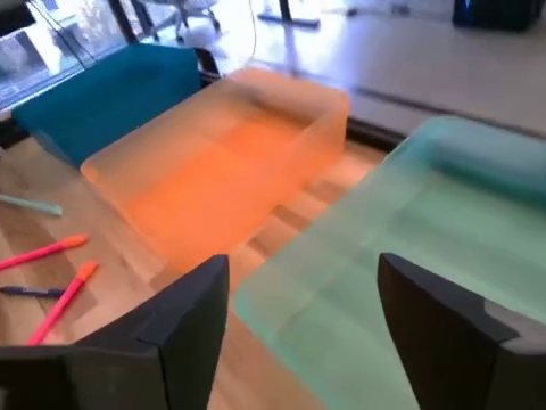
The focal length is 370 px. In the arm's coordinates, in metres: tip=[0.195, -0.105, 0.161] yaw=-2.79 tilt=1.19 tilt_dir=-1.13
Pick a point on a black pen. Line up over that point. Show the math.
Black pen: at (19, 290)
Spot straight below the gripper: below the picture
Error right in the picture ≈ -0.315 m
Error up in the picture ≈ 0.148 m
Picture right, in the arm's axes = (cos(yaw), sin(yaw)) = (cos(-2.79), sin(-2.79)) = (-0.939, -0.344)
Picture up, in the arm's axes = (-sin(yaw), cos(yaw)) = (0.344, -0.939)
Move = error right * picture right + error up * picture up = -0.315 * (-0.939, -0.344) + 0.148 * (0.344, -0.939) = (0.347, -0.031) m
Goal = tip + move = (0.195, -0.105) + (0.347, -0.031) = (0.542, -0.136) m
Length of the move = sqrt(0.347^2 + (-0.031)^2) = 0.348 m
Already lined up (within 0.02 m)? 0.348 >= 0.02, so no
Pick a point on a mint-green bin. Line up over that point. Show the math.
Mint-green bin: at (495, 205)
Spot straight below the gripper: below the picture
Error right in the picture ≈ 0.154 m
Error up in the picture ≈ 0.175 m
Picture right, in the arm's axes = (cos(yaw), sin(yaw)) = (cos(-2.79), sin(-2.79)) = (-0.939, -0.344)
Picture up, in the arm's axes = (-sin(yaw), cos(yaw)) = (0.344, -0.939)
Move = error right * picture right + error up * picture up = 0.154 * (-0.939, -0.344) + 0.175 * (0.344, -0.939) = (-0.084, -0.217) m
Goal = tip + move = (0.195, -0.105) + (-0.084, -0.217) = (0.111, -0.322) m
Length of the move = sqrt((-0.084)^2 + (-0.217)^2) = 0.233 m
Already lined up (within 0.02 m)? 0.233 >= 0.02, so no
